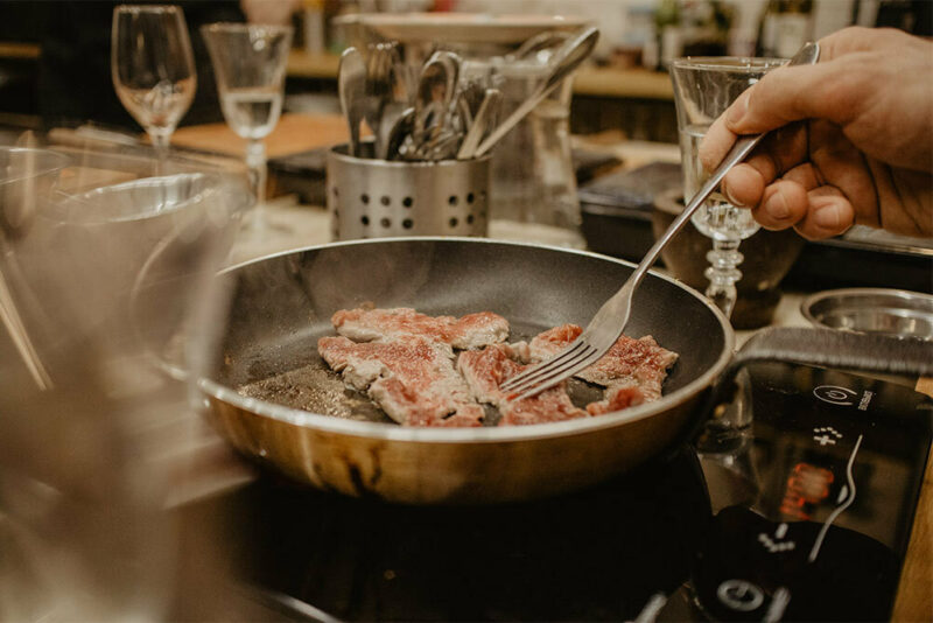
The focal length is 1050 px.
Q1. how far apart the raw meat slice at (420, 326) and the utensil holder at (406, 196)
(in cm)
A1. I get 10.3 cm.

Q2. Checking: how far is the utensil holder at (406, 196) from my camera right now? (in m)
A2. About 0.656 m.

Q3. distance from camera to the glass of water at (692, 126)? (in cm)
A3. It's about 59.0 cm away.

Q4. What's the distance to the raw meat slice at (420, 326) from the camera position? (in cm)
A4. The depth is 59.2 cm.

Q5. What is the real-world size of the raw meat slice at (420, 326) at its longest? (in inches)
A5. It measures roughly 3.9 in.

